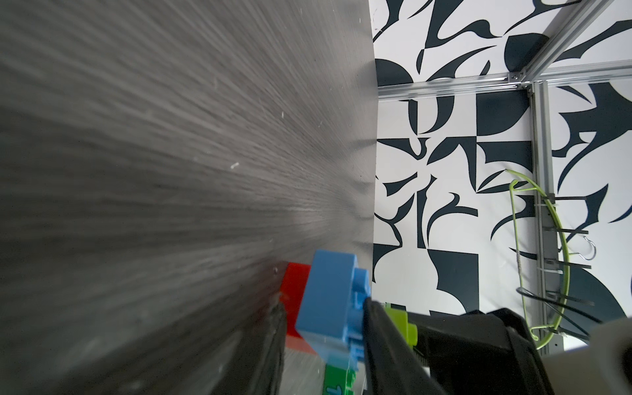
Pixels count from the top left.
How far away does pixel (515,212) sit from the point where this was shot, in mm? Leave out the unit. 609
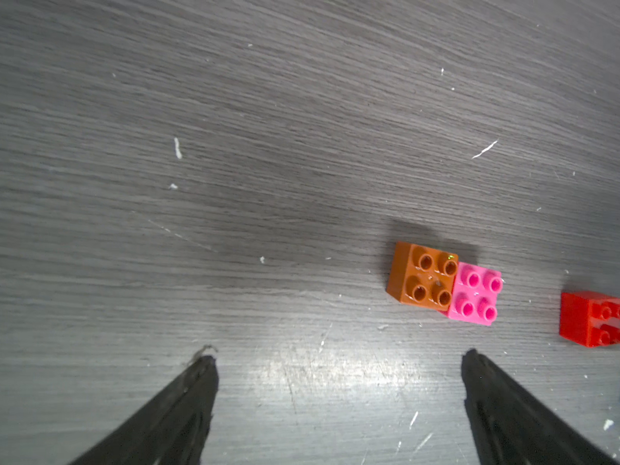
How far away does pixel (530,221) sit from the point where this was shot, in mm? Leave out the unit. 170
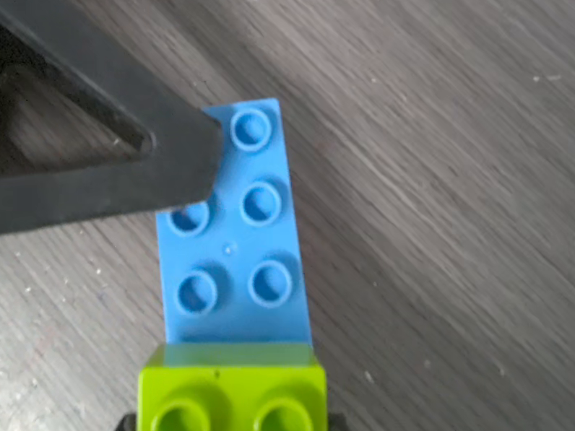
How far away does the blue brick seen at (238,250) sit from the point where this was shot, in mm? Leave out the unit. 105
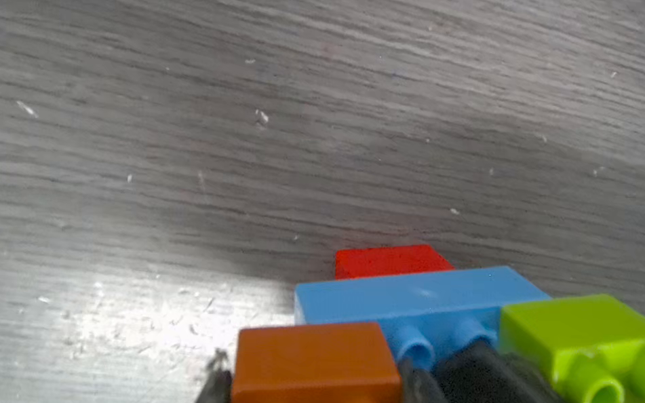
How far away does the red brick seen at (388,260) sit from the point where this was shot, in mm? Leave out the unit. 140
